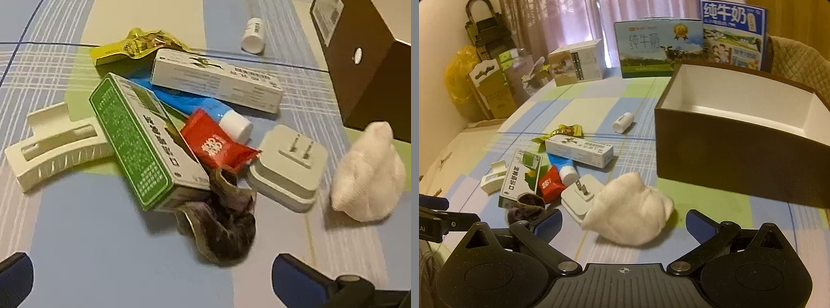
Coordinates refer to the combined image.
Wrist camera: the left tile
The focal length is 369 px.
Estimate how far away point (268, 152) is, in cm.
29.2
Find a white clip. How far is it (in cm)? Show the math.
Position in the image: (58, 152)
Edge pixels: (40, 108), (66, 171)
Size in pixels = sqrt((66 - 40)**2 + (171 - 108)**2) = 68 px
Actual size ~ 5.5 cm
Depth = focal length * actual size / size in pixels = 369 * 5.5 / 68 = 29.8 cm
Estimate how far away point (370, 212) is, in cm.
27.4
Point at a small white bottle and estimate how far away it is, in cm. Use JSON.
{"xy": [253, 35], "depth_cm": 39.5}
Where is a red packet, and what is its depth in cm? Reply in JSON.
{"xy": [215, 145], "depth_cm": 29.5}
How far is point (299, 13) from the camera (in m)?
0.49
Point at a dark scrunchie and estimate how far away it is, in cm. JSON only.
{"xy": [225, 224], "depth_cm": 26.6}
